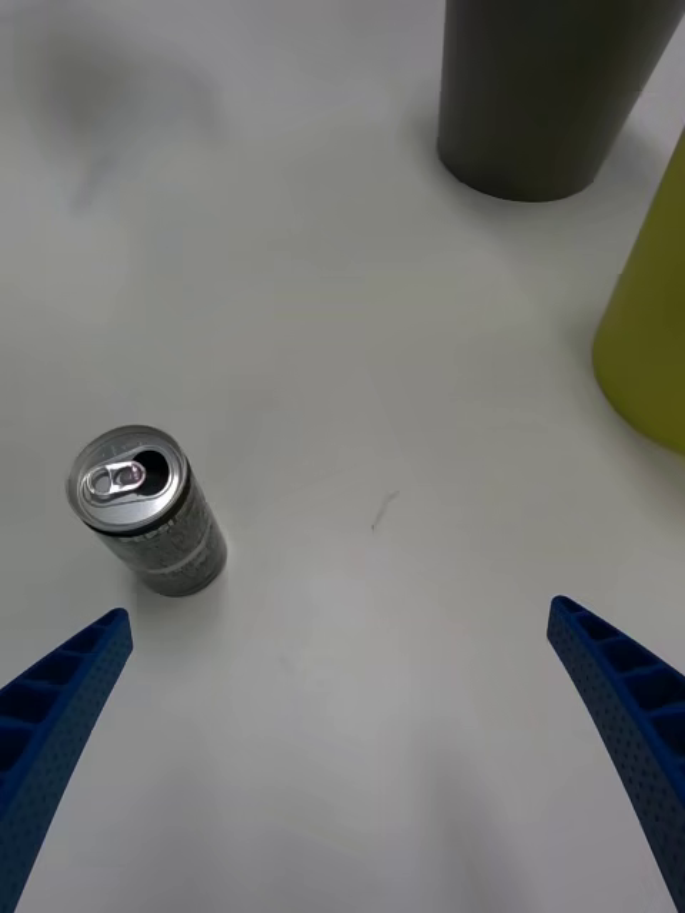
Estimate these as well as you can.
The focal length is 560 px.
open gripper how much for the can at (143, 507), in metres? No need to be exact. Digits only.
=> 0.05
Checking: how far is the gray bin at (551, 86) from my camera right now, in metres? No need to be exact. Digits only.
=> 0.41
